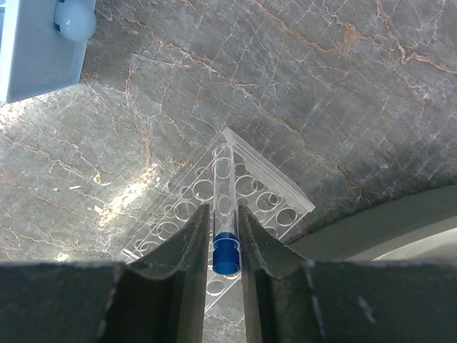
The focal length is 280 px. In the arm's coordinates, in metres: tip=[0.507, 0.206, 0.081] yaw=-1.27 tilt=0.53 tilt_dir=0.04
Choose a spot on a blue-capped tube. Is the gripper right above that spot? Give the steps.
Blue-capped tube: pixel (223, 179)
Where the gripper would land: (223, 211)
Error right in the image ~ 0.003 m
Error up in the image ~ 0.012 m
Image right, in the arm's axes = (cos(yaw), sin(yaw)) = (cos(-1.27), sin(-1.27)) = (0.296, -0.955)
Image up, in the arm's axes = (-sin(yaw), cos(yaw)) = (0.955, 0.296)
Move = error right * image right + error up * image up = 0.003 * (0.296, -0.955) + 0.012 * (0.955, 0.296) = (0.012, 0.001) m
Target = tip + move = (0.507, 0.206) + (0.012, 0.001) = (0.519, 0.207) m
Distance to move = sqrt(0.012**2 + 0.001**2) = 0.012 m
Lined up (within 0.02 m)? 0.012 < 0.02, so yes
